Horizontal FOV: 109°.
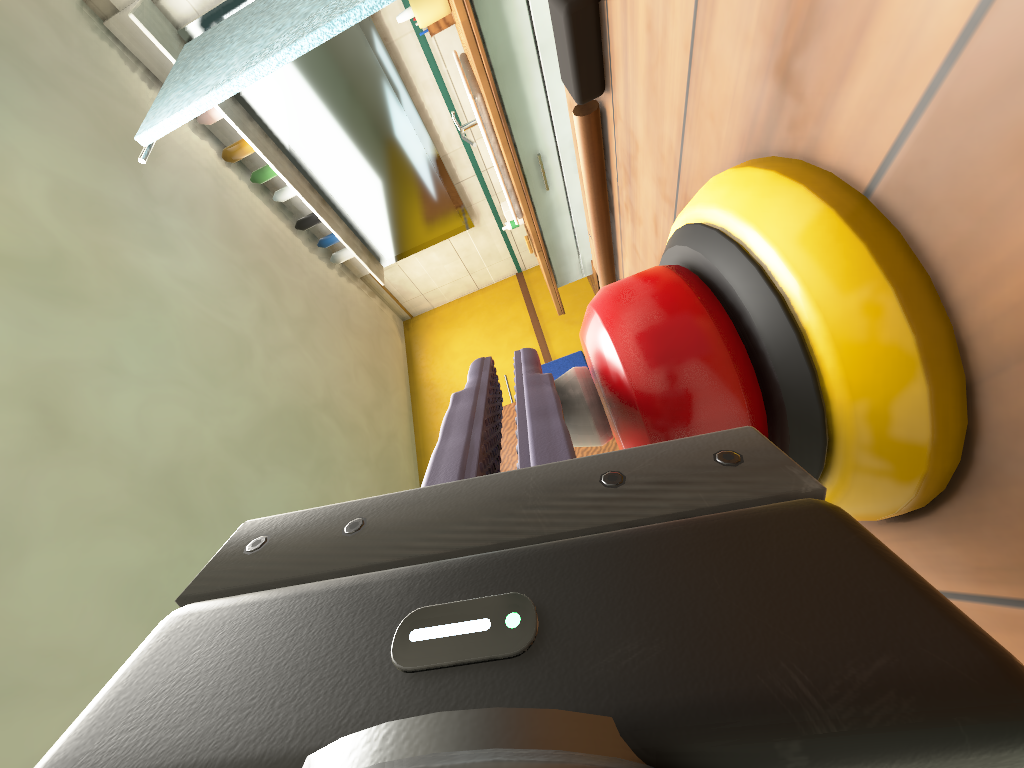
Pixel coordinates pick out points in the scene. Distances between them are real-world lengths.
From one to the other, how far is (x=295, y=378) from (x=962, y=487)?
2809 mm

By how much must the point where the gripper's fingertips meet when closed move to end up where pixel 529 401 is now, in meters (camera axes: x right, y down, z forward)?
(0.008, 0.011, -0.061)

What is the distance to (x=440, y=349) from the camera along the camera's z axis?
13.541 ft

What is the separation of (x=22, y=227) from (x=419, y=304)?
306.4 cm

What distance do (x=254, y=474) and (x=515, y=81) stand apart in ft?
7.571

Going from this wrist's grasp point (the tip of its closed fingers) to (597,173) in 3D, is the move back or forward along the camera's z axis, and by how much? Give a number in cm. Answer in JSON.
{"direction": "forward", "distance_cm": 12.7}

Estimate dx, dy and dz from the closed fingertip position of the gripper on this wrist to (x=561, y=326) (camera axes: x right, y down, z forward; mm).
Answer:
(512, -587, 3574)

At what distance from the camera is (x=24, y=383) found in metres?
1.229

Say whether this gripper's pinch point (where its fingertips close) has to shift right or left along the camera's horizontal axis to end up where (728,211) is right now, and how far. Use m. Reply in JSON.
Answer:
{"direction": "right", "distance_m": 0.075}

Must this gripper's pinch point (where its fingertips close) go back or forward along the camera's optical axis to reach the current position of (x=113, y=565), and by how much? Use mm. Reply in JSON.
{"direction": "forward", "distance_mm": 1096}

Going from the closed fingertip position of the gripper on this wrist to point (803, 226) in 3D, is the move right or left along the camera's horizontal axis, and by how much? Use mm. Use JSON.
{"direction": "right", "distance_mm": 84}

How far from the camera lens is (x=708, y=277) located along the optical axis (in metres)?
0.134

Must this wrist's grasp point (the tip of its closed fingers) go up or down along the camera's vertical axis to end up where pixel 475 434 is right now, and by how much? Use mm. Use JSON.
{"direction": "down", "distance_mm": 21}

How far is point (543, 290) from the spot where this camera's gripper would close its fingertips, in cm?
399.3

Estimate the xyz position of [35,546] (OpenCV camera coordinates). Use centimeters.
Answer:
(-147.5, 50.3, 113.0)

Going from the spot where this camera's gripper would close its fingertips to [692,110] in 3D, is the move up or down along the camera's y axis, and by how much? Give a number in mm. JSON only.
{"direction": "up", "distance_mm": 116}

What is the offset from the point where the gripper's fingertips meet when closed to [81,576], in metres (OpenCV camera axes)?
(-1.413, 0.638, 1.014)

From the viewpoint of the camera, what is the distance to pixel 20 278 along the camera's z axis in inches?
51.62

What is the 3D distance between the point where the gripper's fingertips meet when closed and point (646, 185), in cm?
16.7

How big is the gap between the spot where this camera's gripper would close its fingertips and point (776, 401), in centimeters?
11.1
